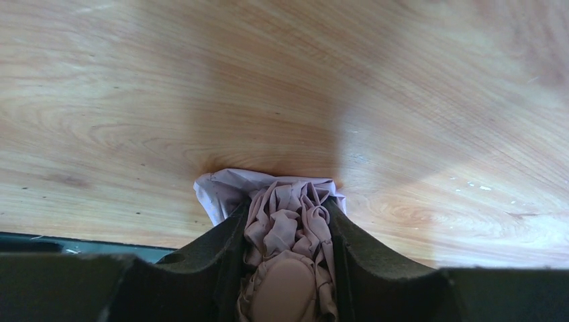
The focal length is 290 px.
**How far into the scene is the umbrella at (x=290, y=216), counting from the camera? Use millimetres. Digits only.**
109

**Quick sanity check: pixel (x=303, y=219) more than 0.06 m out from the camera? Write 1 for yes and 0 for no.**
1

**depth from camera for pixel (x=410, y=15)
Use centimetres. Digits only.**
6.0

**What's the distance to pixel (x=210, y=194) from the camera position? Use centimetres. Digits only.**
12.3

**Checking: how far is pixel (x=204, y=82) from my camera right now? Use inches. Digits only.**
3.0

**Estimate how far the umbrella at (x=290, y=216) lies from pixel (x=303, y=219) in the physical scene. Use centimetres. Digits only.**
0.5

